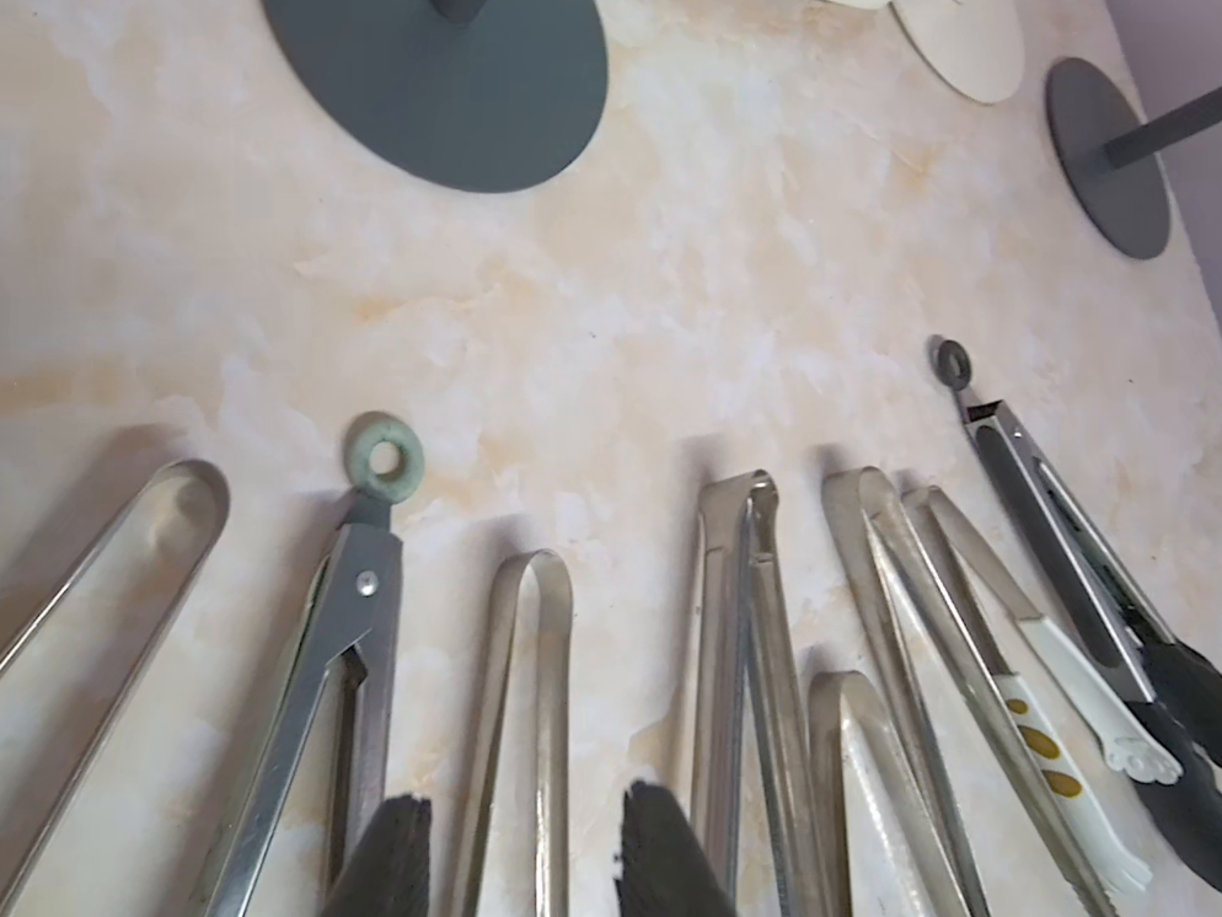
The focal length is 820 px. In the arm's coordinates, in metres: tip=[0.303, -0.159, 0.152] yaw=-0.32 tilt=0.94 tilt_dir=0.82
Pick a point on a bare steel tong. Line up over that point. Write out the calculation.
Bare steel tong: at (555, 702)
Spot straight below the gripper: (264, 770)
Gap right in the picture ~ 0.088 m
Gap up in the picture ~ 0.013 m
Picture right, in the arm's axes = (cos(yaw), sin(yaw)) = (cos(-0.32), sin(-0.32)) = (0.949, -0.315)
Picture up, in the arm's axes = (-sin(yaw), cos(yaw)) = (0.315, 0.949)
Move = gap right * picture right + gap up * picture up = 0.088 * (0.949, -0.315) + 0.013 * (0.315, 0.949) = (0.088, -0.015) m
Goal = tip + move = (0.303, -0.159) + (0.088, -0.015) = (0.391, -0.174) m
Length of the move = sqrt(0.088**2 + (-0.015)**2) = 0.089 m
Already lined up (within 0.02 m)? 0.089 >= 0.02, so no
